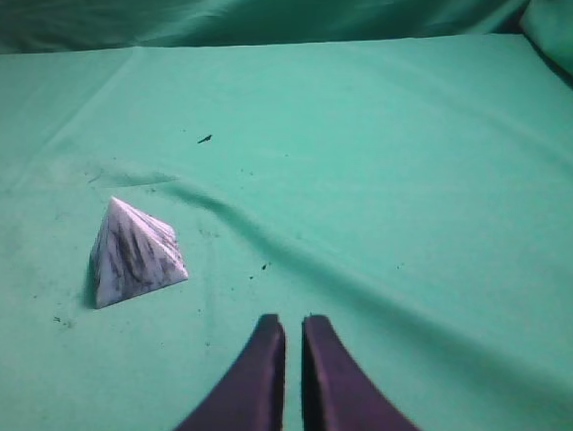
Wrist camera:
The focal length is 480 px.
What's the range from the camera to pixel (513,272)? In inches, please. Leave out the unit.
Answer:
11.7
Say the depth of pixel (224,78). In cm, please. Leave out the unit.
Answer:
58.7
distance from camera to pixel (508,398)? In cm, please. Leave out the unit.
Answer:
23.7
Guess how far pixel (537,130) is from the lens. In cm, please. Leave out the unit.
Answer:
41.7
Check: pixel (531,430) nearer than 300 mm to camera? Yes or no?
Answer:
yes
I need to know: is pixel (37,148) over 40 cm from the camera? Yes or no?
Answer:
yes
